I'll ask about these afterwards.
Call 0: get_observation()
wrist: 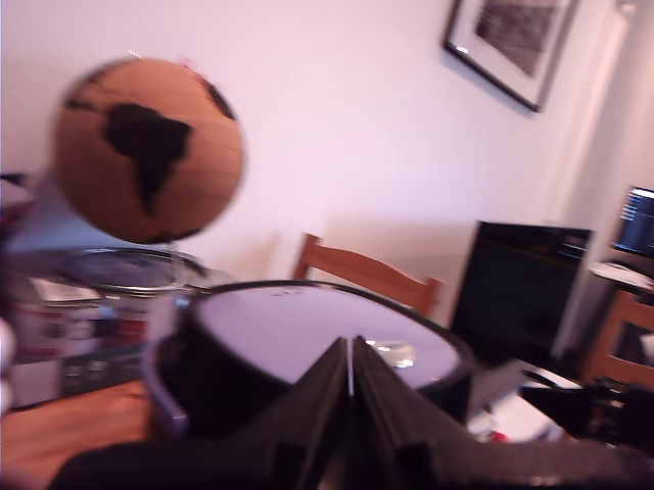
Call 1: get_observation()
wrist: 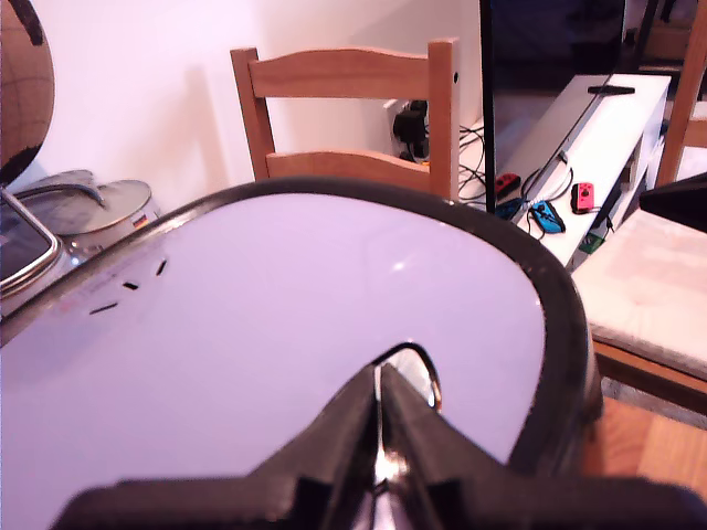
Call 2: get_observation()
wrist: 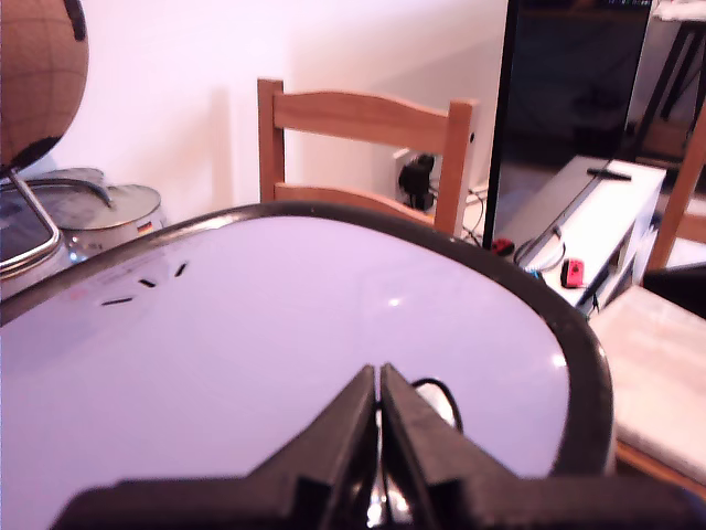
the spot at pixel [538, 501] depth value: 5 centimetres
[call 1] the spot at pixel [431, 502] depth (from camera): 7 centimetres
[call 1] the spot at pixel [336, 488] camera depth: 8 centimetres
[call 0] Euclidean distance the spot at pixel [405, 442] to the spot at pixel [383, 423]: 1 centimetre
